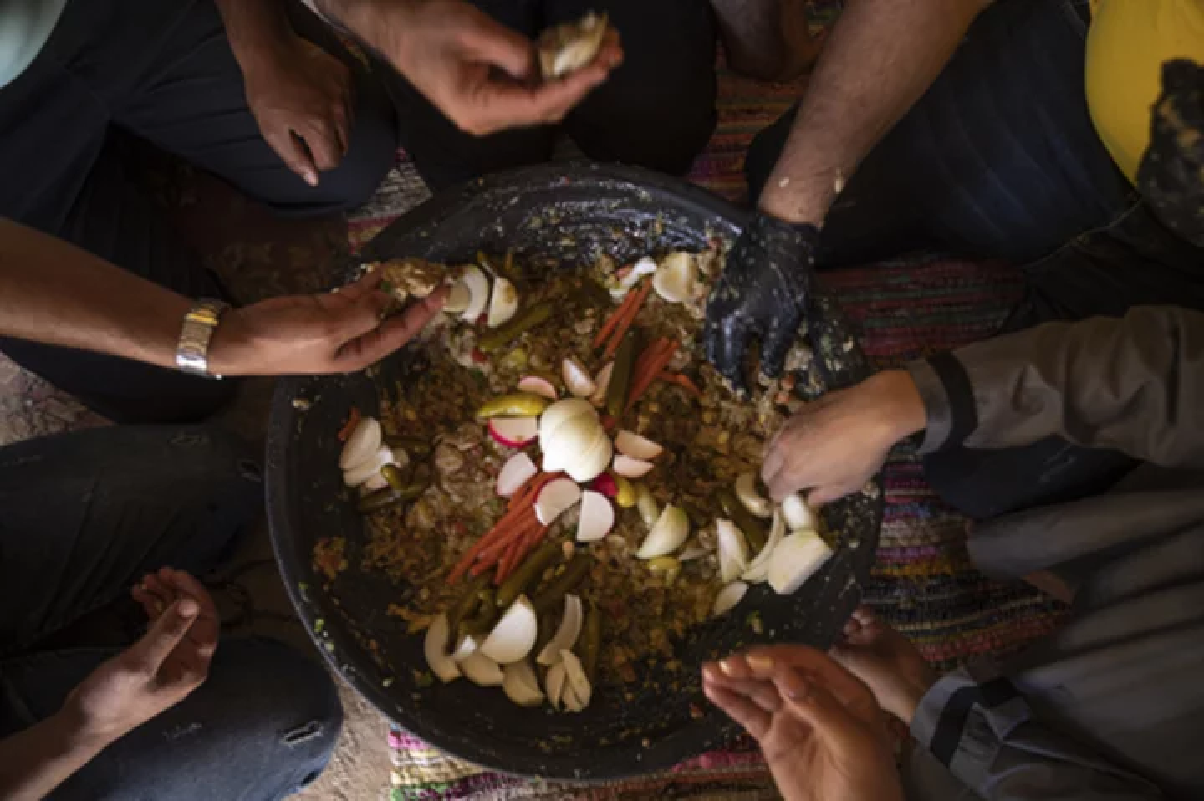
At what distance from the camera does the black rubber glove seen at <761, 296> appear (meters)?
Approximately 1.094 m.
Measure how far the large dark bowl seen at <358, 596> and the black rubber glove seen at <761, 296> are from each other. (in meters)
About 0.486 m.
What's the distance from my viewpoint to the large dark bowl seen at <358, 596> (meters)?
I'd estimate 1.107 m.
What's the spatial distance between the spot at <534, 418> and the spot at <101, 56> (meters)?
I'd say 0.578 m.
Not the pixel distance, the real one: how far is the spot at <57, 86> from the spot at <967, 134> (meters)?
About 0.933 m, straight-line.
distance from camera to the spot at <101, 56> (meters)?
The depth is 1.167 m.
Work out how far the spot at <967, 134> is from the camera's viewpoint. (in meters)
About 1.196 m from the camera.
Checking: how far is the spot at <57, 86> from my camera right now (meters)?
1.147 m.
